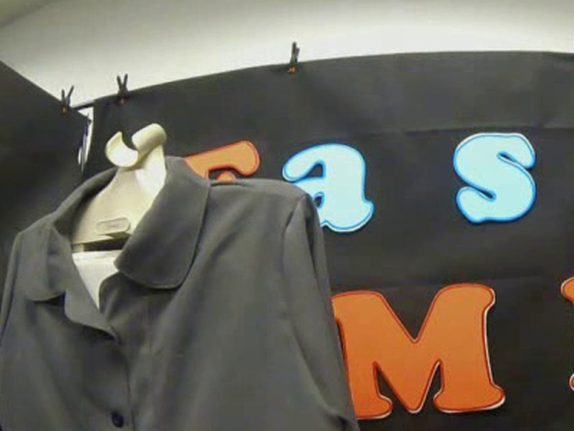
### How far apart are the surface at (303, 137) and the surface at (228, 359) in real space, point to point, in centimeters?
They're about 89.4 cm apart.

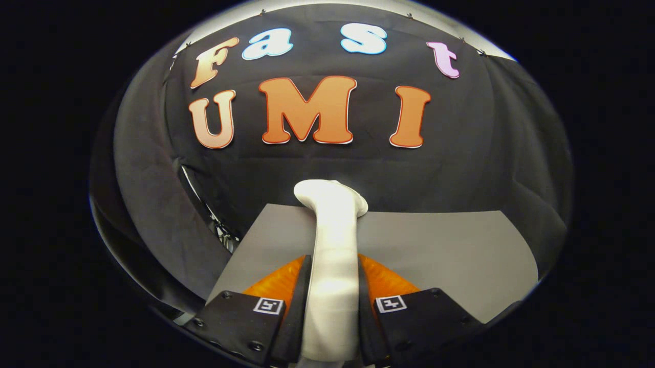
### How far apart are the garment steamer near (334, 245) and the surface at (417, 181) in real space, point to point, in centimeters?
They're about 75.1 cm apart.

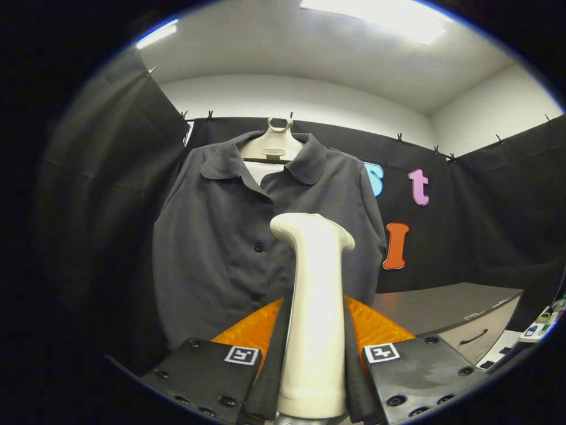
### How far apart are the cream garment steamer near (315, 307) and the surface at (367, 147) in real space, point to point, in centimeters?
They're about 128.9 cm apart.

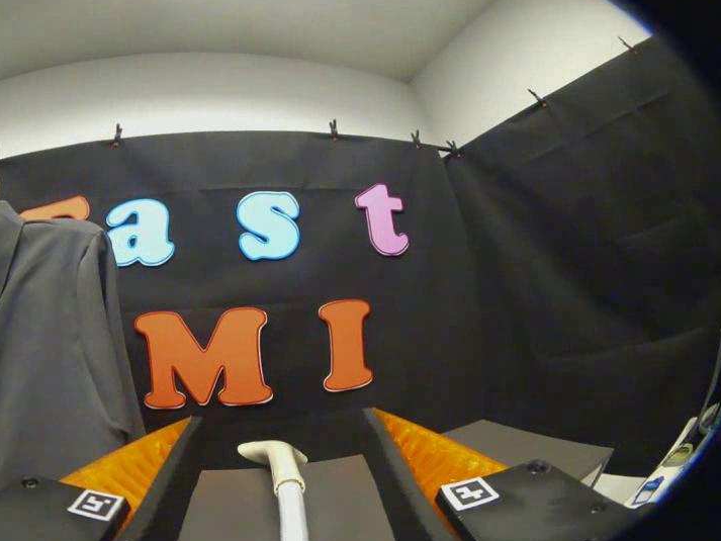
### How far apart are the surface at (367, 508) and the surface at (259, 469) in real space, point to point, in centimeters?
They're about 22.3 cm apart.

